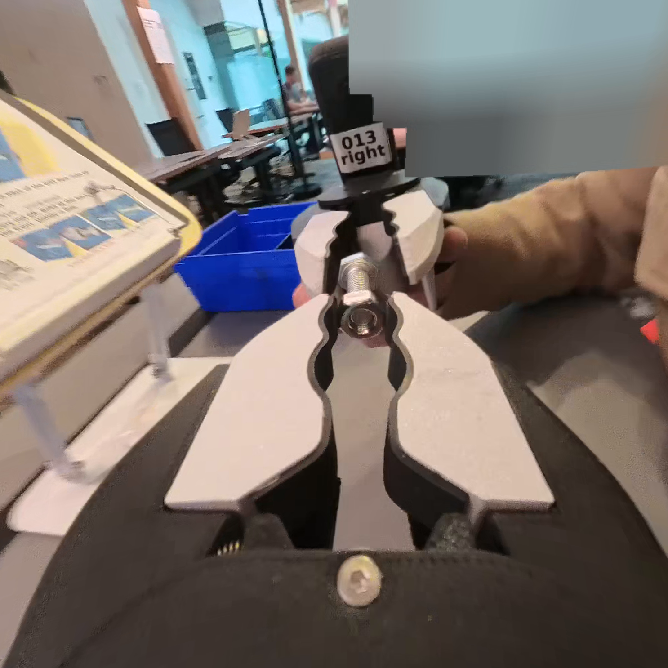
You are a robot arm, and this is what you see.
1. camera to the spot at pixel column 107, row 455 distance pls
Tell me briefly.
Looks like 38.0 centimetres.
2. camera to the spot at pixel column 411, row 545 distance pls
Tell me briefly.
Looks like 25.2 centimetres.
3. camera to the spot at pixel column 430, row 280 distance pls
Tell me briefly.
Looks like 18.5 centimetres.
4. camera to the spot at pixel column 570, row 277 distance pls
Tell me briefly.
Looks like 38.6 centimetres.
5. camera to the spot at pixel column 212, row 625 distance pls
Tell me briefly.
Looks like 4.7 centimetres.
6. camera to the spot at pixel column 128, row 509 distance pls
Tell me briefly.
Looks like 6.5 centimetres.
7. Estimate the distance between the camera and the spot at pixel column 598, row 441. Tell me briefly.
Roughly 27.6 centimetres from the viewpoint.
